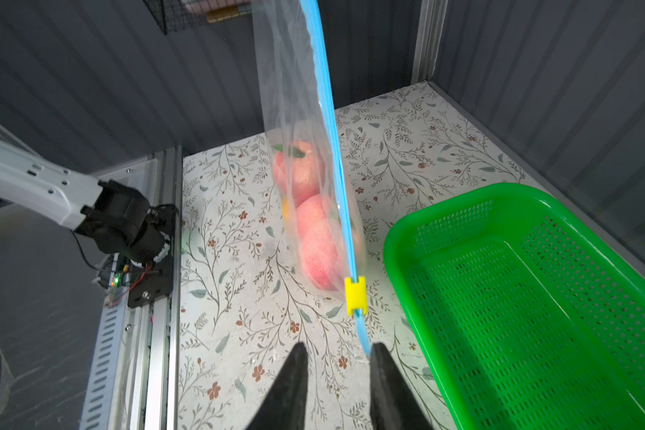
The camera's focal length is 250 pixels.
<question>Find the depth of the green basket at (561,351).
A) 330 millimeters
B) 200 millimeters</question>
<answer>A)</answer>
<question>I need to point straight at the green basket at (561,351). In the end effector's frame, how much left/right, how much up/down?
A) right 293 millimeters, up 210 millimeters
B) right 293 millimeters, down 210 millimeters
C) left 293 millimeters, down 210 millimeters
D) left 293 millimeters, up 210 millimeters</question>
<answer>B)</answer>
